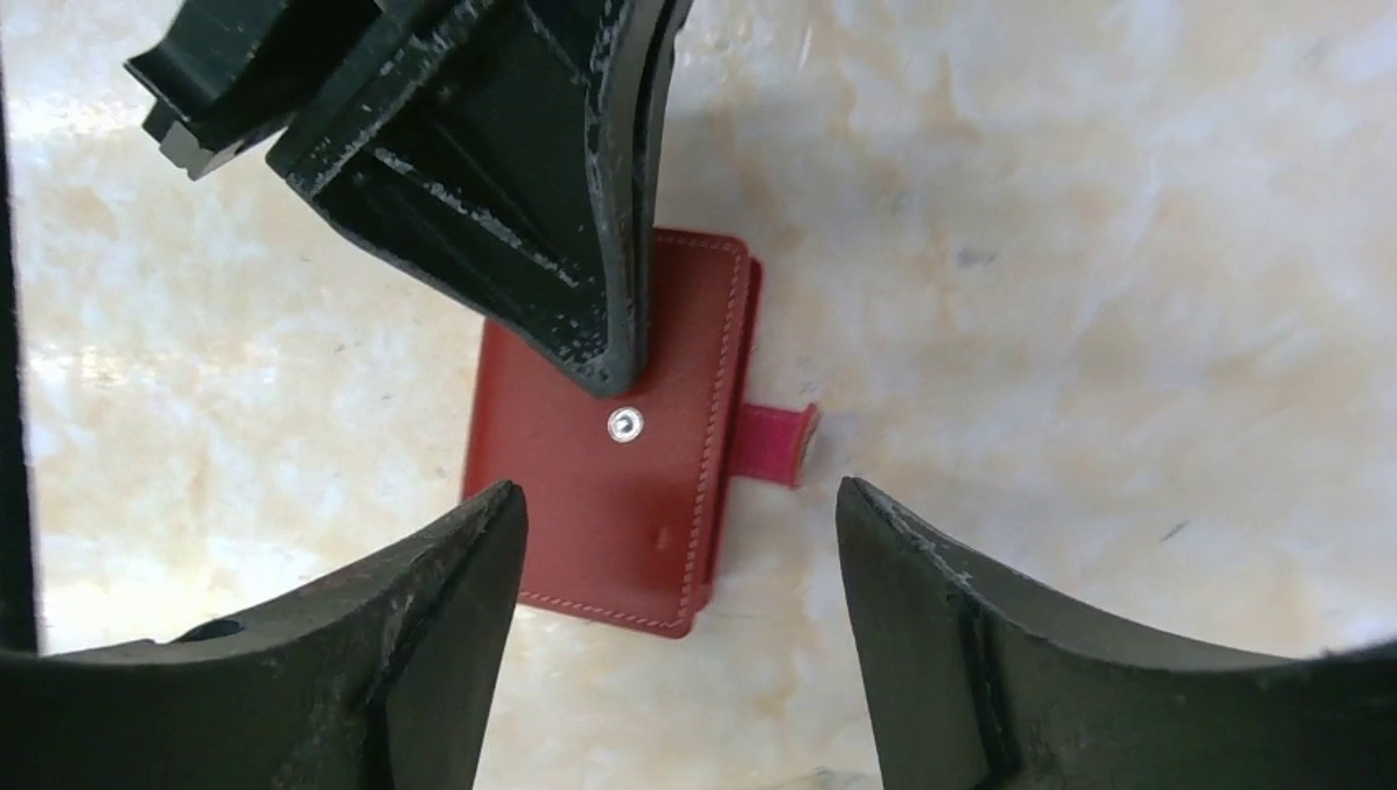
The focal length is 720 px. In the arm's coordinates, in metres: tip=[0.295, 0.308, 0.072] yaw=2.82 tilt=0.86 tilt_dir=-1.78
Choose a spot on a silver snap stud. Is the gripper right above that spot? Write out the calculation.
Silver snap stud: at (628, 423)
Going straight down, the gripper lands at: (699, 478)
Gap right in the image: about -0.019 m
Gap up in the image: about 0.014 m
Image right, in the arm's axes = (cos(yaw), sin(yaw)) = (cos(2.82), sin(2.82)) = (-0.949, 0.316)
Image up, in the arm's axes = (-sin(yaw), cos(yaw)) = (-0.316, -0.949)
Move = gap right * image right + gap up * image up = -0.019 * (-0.949, 0.316) + 0.014 * (-0.316, -0.949) = (0.014, -0.019) m
Goal = tip + move = (0.295, 0.308) + (0.014, -0.019) = (0.309, 0.289) m
Length of the move = sqrt(0.014^2 + (-0.019)^2) = 0.024 m
Lined up (within 0.02 m)? 0.024 >= 0.02, so no
